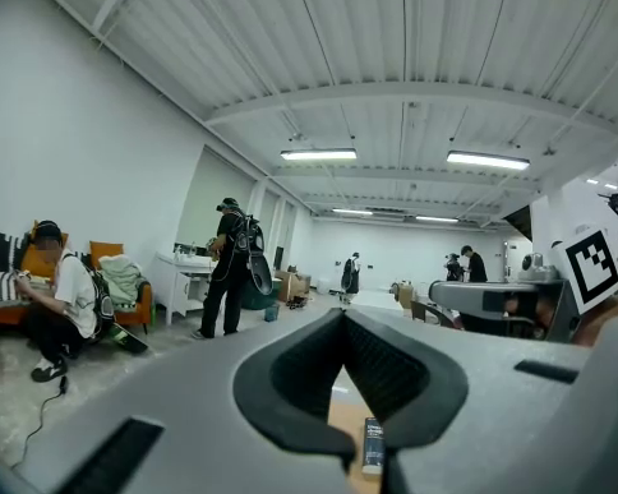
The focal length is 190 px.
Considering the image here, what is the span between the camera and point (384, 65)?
1.157 m

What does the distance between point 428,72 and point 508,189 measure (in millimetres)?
2917

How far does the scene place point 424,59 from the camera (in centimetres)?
95.9

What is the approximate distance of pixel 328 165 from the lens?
11.169 feet

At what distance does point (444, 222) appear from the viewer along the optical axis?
4.129m

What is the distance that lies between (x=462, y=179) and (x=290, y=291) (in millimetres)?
4228

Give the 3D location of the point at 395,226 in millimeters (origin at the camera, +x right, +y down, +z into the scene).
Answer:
(2180, -488, 4541)

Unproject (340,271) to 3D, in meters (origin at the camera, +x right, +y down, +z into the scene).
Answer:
(0.795, 0.639, 4.957)

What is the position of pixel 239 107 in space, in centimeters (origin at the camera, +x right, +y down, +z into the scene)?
(-93.1, -167.1, 199.5)

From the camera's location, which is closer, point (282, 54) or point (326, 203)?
point (282, 54)

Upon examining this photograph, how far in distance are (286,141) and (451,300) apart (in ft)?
10.604

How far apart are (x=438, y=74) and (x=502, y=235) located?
4.898 metres

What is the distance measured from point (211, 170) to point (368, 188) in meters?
3.139

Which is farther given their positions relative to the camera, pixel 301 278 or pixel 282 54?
pixel 301 278

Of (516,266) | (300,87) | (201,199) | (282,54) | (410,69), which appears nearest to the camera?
(410,69)

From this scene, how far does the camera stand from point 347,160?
10.110 feet

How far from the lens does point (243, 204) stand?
3888 mm

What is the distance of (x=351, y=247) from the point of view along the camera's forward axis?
4879 mm

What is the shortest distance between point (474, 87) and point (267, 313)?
3877 millimetres

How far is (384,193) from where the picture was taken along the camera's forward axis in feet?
13.418

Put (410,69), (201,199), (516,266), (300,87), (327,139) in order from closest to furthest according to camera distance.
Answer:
(410,69) → (300,87) → (327,139) → (201,199) → (516,266)

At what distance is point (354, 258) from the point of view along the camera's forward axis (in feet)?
15.810
